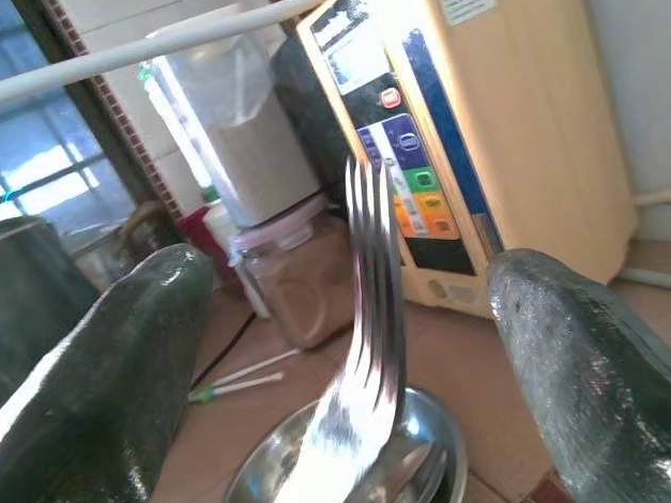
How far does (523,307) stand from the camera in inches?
3.27

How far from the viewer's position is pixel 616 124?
34.2 cm

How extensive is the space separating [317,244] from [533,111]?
9.55 inches

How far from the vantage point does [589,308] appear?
0.070 m

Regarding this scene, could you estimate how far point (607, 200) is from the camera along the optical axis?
1.051 feet

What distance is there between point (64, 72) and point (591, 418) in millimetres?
365

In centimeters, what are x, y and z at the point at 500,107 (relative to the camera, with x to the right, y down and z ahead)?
(10.3, -9.0, 26.4)

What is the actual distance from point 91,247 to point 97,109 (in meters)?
0.378

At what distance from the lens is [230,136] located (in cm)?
44.2

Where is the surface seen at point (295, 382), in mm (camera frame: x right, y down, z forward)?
(-41, 136, 445)

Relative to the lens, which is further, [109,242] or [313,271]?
[109,242]

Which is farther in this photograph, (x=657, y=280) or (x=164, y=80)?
(x=164, y=80)

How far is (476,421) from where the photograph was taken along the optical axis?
0.295 m

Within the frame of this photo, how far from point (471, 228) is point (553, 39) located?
0.448 ft

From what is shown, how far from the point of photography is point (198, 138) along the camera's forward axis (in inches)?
17.79

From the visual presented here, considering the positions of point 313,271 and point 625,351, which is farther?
point 313,271

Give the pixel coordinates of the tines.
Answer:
[370, 241]

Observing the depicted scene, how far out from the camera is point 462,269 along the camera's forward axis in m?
0.332
